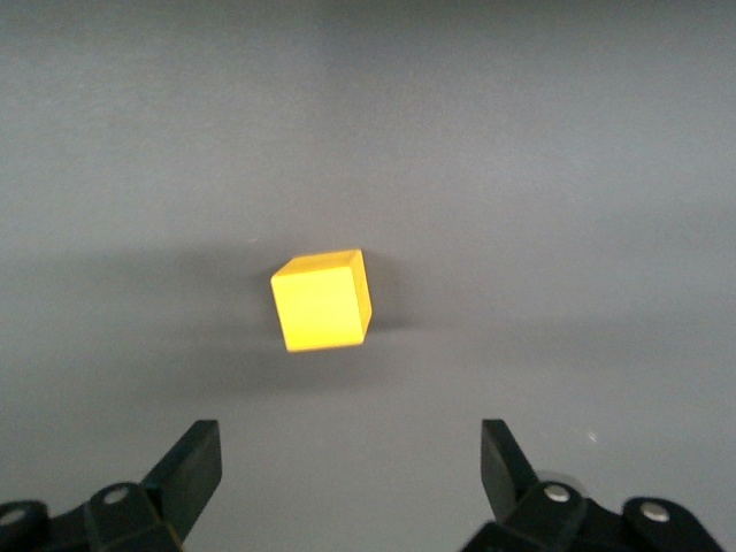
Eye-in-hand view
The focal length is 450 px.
<question>Give me the depth of the block at [323, 301].
Options: 2.7 inches | 10.4 inches | 6.7 inches | 4.3 inches</question>
<answer>10.4 inches</answer>
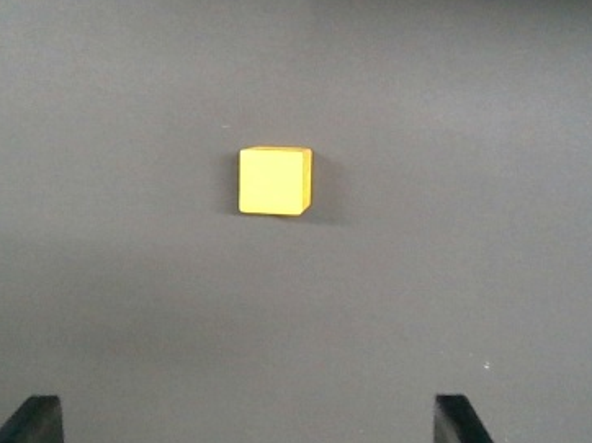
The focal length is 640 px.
<question>Give me the depth of the block at [275, 180].
Options: 28.2 inches | 19.3 inches</question>
<answer>19.3 inches</answer>
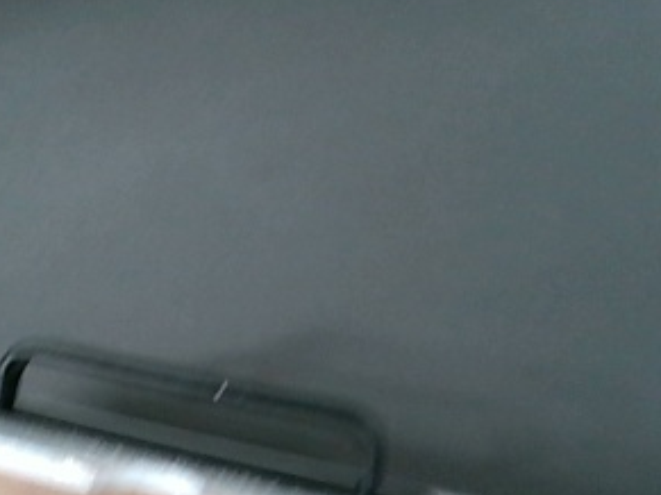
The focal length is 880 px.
<question>Give me the depth of the surface at [507, 203].
Options: 26.5 inches | 18.0 inches | 12.3 inches | 8.4 inches</question>
<answer>18.0 inches</answer>
